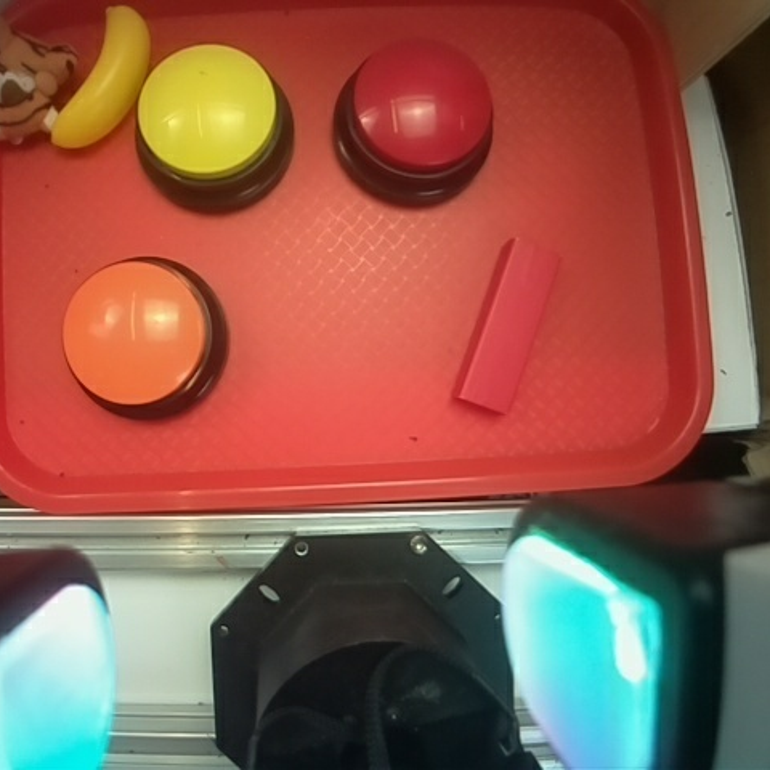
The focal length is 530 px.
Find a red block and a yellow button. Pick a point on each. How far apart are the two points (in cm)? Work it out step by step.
Red block: at (509, 324), depth ~ 28.7 cm
Yellow button: at (209, 113), depth ~ 26.9 cm
Gap in the image plane ~ 19.3 cm
Depth gap = 28.7 - 26.9 = 1.8 cm
Total distance = sqrt(gap in the image plane**2 + depth gap**2) = sqrt(19.3**2 + 1.8**2) = 19.4 cm
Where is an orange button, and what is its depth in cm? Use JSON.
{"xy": [141, 332], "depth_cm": 26.6}
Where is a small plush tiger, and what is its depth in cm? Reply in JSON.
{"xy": [24, 82], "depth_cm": 27.8}
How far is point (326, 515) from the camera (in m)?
0.292
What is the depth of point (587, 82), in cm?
30.0
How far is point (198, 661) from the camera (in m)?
0.298
